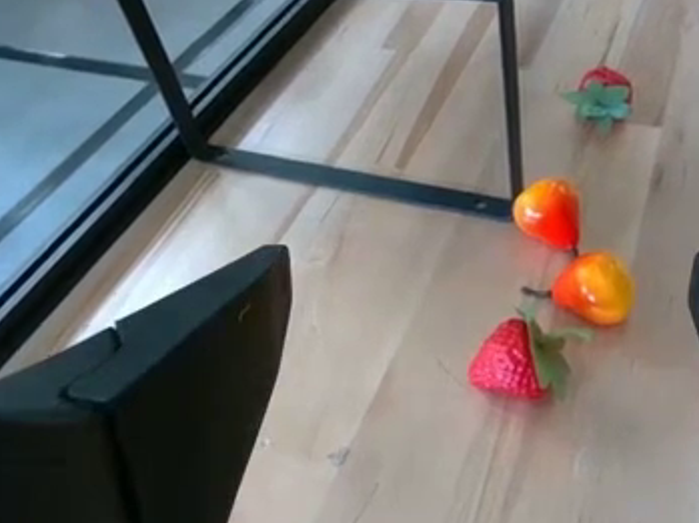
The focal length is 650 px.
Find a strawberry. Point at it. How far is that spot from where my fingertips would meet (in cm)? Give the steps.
Where the fingertips would meet: at (498, 290), depth ≈ 11.0 cm
Strawberry: at (517, 365), depth ≈ 25.3 cm
Ahead = object depth − fingertip depth = 25.3 − 11.0 = 14.3 cm
Right of the fingertips ≈ 2.1 cm
Down from the fingertips ≈ 5.4 cm
Total distance = √(ahead² + right² + down²) = √(14.3² + 2.1² + 5.4²) = 15.4 cm
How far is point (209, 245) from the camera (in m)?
0.356
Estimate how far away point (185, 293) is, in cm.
8.6
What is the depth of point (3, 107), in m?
2.071
